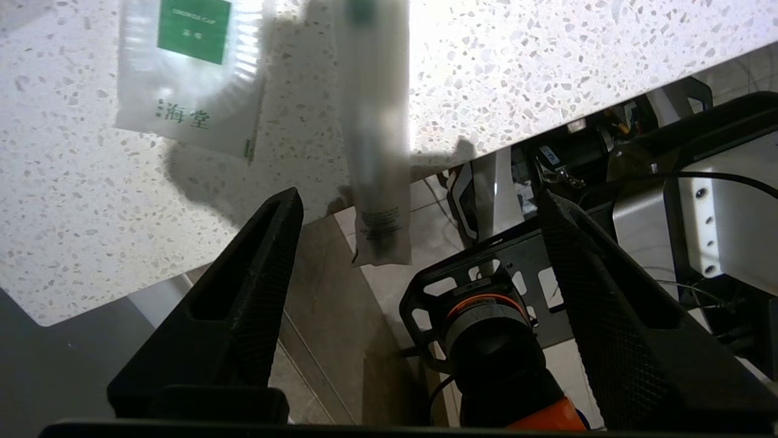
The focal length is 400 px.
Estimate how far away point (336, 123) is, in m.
0.213
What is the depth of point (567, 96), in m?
0.212
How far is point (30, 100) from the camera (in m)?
0.201
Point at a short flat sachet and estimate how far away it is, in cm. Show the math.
Pixel: (191, 73)
Endpoints: (118, 61), (262, 81)
Span in the image = sqrt((262 - 118)^2 + (81 - 61)^2) = 145 px
True span: about 6.6 cm
Distance from the camera = focal length * true span / span in the image = 400 * 6.6 / 145 = 18.2 cm
